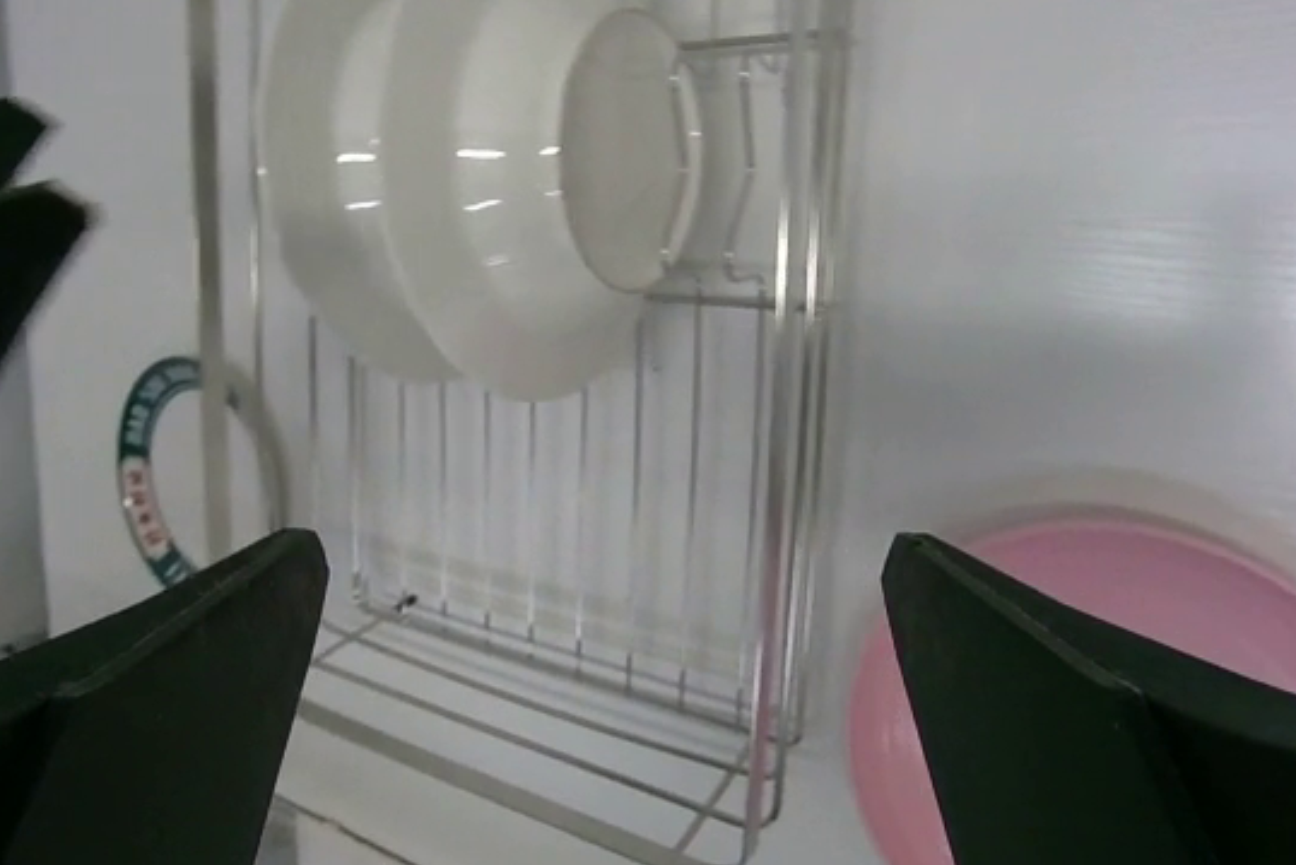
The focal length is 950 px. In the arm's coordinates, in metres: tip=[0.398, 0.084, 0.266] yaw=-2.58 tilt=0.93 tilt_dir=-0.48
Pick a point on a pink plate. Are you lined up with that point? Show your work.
Pink plate: pixel (1155, 581)
Spot straight below the gripper: (984, 412)
Gap right in the picture ≈ 0.063 m
Gap up in the picture ≈ -0.060 m
Picture right, in the arm's axes = (cos(yaw), sin(yaw)) = (cos(-2.58), sin(-2.58)) = (-0.846, -0.533)
Picture up, in the arm's axes = (-sin(yaw), cos(yaw)) = (0.533, -0.846)
Move = gap right × picture right + gap up × picture up = 0.063 × (-0.846, -0.533) + (-0.060) × (0.533, -0.846) = (-0.085, 0.017) m
New position = tip + move = (0.398, 0.084) + (-0.085, 0.017) = (0.313, 0.101) m
Distance to move = √((-0.085)² + 0.017²) = 0.087 m
Lined up (within 0.02 m)? 0.087 ≥ 0.02, so no
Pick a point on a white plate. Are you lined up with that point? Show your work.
White plate: pixel (319, 99)
Spot straight below the gripper: (984, 412)
Gap right in the picture ≈ -0.179 m
Gap up in the picture ≈ 0.110 m
Picture right, in the arm's axes = (cos(yaw), sin(yaw)) = (cos(-2.58), sin(-2.58)) = (-0.846, -0.533)
Picture up, in the arm's axes = (-sin(yaw), cos(yaw)) = (0.533, -0.846)
Move = gap right × picture right + gap up × picture up = -0.179 × (-0.846, -0.533) + 0.110 × (0.533, -0.846) = (0.210, 0.002) m
New position = tip + move = (0.398, 0.084) + (0.210, 0.002) = (0.608, 0.086) m
Distance to move = √(0.210² + 0.002²) = 0.210 m
Lined up (within 0.02 m)? 0.210 ≥ 0.02, so no
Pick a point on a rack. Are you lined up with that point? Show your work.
Rack: pixel (564, 637)
Spot straight below the gripper: (984, 412)
Gap right in the picture ≈ -0.209 m
Gap up in the picture ≈ -0.131 m
Picture right, in the arm's axes = (cos(yaw), sin(yaw)) = (cos(-2.58), sin(-2.58)) = (-0.846, -0.533)
Picture up, in the arm's axes = (-sin(yaw), cos(yaw)) = (0.533, -0.846)
Move = gap right × picture right + gap up × picture up = -0.209 × (-0.846, -0.533) + (-0.131) × (0.533, -0.846) = (0.107, 0.222) m
New position = tip + move = (0.398, 0.084) + (0.107, 0.222) = (0.505, 0.306) m
Distance to move = √(0.107² + 0.222²) = 0.246 m
Lined up (within 0.02 m)? 0.246 ≥ 0.02, so no
